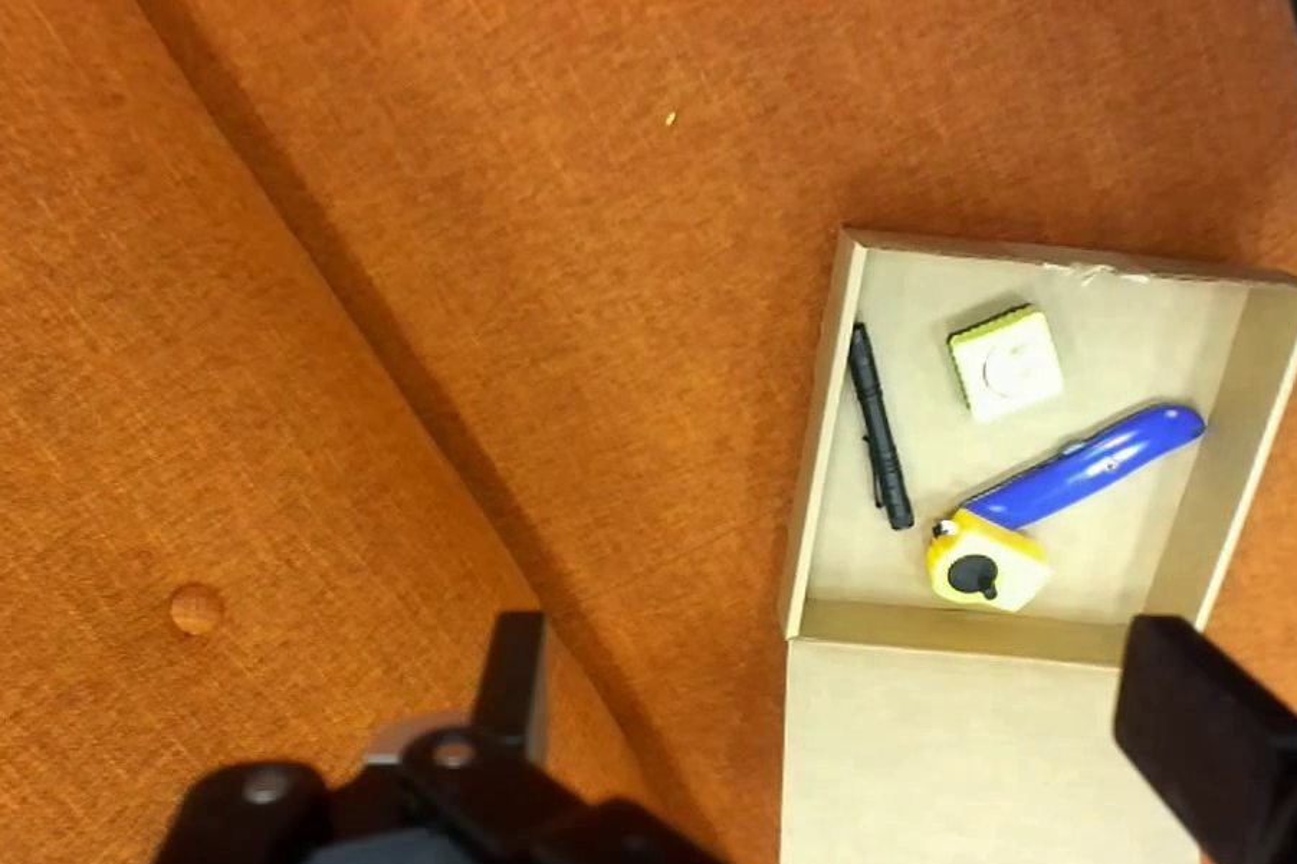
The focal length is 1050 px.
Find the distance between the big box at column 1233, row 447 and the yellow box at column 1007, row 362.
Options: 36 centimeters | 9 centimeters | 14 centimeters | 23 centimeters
14 centimeters
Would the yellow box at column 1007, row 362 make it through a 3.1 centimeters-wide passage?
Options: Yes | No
No
